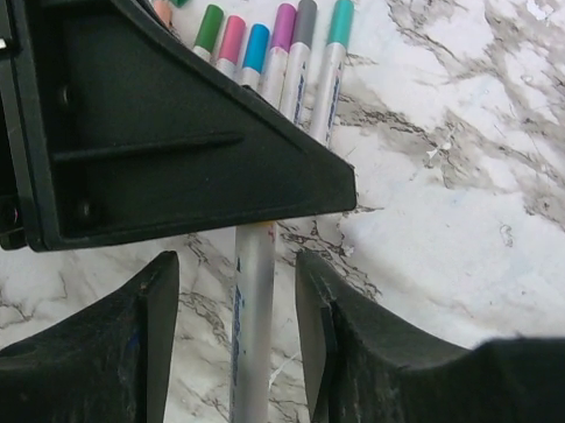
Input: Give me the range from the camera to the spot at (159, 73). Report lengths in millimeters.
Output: 120 millimeters
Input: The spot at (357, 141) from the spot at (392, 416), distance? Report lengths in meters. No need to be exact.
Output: 0.23 meters
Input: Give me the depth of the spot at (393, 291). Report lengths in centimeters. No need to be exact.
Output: 26 centimeters
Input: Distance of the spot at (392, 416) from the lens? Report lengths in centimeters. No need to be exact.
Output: 6 centimeters
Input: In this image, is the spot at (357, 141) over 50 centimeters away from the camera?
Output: No
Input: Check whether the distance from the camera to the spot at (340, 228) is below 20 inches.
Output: Yes
